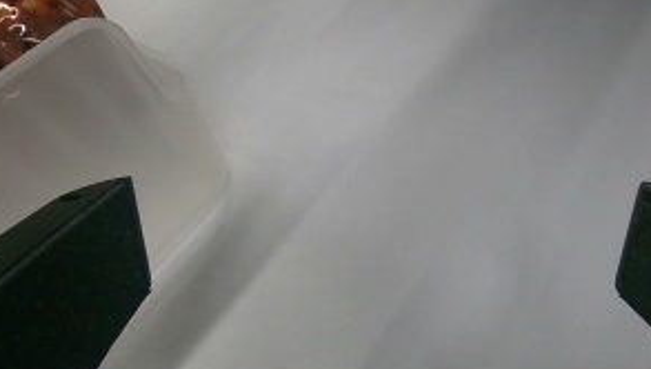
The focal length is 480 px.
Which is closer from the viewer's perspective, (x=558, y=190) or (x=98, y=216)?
(x=98, y=216)

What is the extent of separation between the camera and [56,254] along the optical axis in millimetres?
67

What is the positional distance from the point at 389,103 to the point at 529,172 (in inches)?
2.74

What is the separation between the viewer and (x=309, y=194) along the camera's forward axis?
0.193 meters

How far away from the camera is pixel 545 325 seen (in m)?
0.137

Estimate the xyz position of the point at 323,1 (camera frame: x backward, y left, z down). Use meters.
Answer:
(-0.280, 0.001, -0.104)

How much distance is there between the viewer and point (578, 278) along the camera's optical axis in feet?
0.468

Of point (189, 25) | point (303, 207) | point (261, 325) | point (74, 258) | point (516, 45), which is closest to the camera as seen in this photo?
point (74, 258)

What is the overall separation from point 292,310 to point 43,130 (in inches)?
3.58

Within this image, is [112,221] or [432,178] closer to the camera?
[112,221]

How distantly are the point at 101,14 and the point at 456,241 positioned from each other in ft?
0.558

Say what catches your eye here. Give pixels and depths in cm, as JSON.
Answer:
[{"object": "container", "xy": [54, 130], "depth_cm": 13.5}]

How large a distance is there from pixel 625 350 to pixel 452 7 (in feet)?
0.596

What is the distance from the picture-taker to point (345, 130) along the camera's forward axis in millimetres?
211

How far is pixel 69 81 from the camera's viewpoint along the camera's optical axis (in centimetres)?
13.2

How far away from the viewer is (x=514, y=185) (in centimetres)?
17.0

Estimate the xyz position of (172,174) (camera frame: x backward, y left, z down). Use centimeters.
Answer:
(-17.5, 5.4, -0.3)

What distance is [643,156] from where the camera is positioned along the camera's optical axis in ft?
0.536
